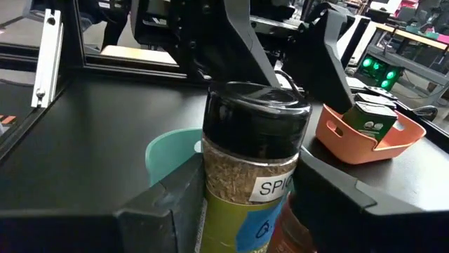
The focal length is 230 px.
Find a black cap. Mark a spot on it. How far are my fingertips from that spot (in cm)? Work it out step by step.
Where the fingertips would meet: at (246, 165), depth: about 10.9 cm
Black cap: at (256, 114), depth: about 8.1 cm
Ahead = object depth - fingertip depth = 8.1 - 10.9 = -2.8 cm
Right of the fingertips: about 0.1 cm
Down from the fingertips: about -2.3 cm
Distance = sqrt(ahead^2 + right^2 + down^2) = sqrt((-2.8)^2 + 0.1^2 + (-2.3)^2) = 3.6 cm
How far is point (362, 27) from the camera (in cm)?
287.9
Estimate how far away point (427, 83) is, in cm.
305.9
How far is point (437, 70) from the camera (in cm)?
276.9
